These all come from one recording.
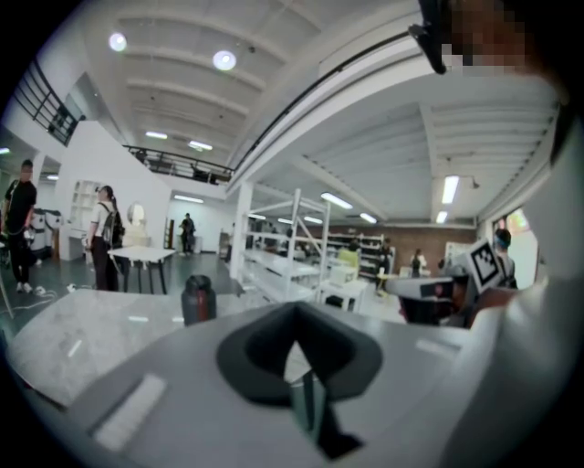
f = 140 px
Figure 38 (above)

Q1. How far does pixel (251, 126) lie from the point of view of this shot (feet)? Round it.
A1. About 13 feet.

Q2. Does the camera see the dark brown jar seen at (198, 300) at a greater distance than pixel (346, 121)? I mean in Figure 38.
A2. No.

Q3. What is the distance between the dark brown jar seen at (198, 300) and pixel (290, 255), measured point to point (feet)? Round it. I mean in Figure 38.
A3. About 4 feet.

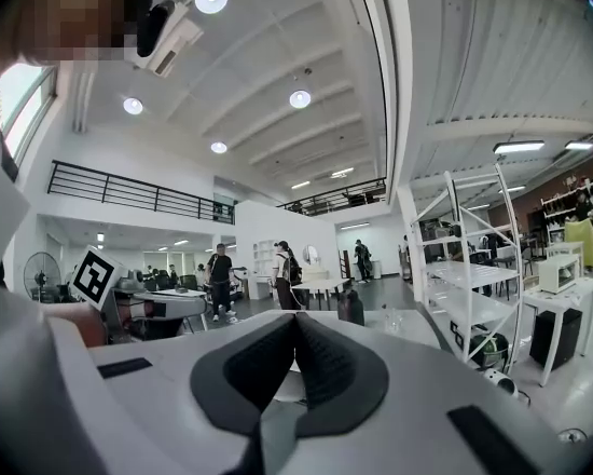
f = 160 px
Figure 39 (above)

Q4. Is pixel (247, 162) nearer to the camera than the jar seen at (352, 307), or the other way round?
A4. The jar seen at (352, 307).

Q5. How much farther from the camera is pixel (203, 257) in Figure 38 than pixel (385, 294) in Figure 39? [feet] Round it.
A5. 3 feet.

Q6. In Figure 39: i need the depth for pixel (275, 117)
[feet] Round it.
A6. About 16 feet.

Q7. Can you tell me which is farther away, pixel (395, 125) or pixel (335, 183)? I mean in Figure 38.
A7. Pixel (335, 183).

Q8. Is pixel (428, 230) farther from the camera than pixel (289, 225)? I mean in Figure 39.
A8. No.

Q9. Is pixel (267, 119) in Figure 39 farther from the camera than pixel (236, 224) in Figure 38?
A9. Yes.

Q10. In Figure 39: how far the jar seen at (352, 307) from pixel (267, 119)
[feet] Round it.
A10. About 21 feet.

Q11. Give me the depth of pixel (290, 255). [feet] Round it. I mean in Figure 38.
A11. About 5 feet.

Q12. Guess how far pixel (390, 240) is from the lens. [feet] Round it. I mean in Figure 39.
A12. About 19 feet.

